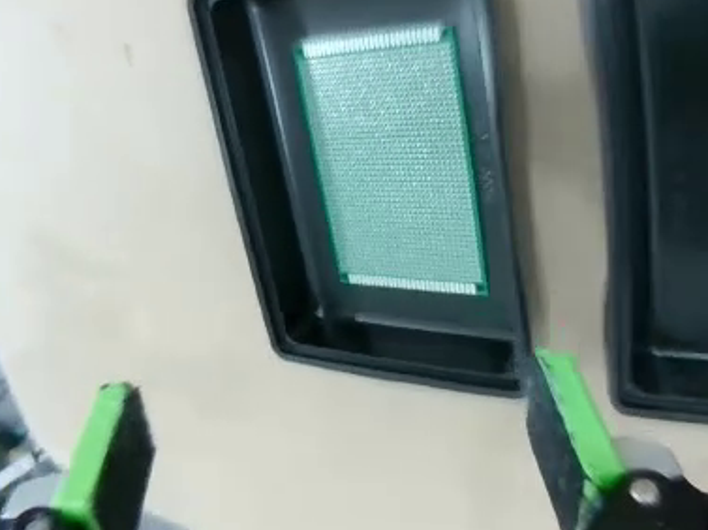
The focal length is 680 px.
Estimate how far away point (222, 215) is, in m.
0.371
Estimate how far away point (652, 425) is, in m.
0.281
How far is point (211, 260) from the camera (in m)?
0.390
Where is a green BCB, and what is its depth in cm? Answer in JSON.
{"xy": [393, 164], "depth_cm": 30.0}
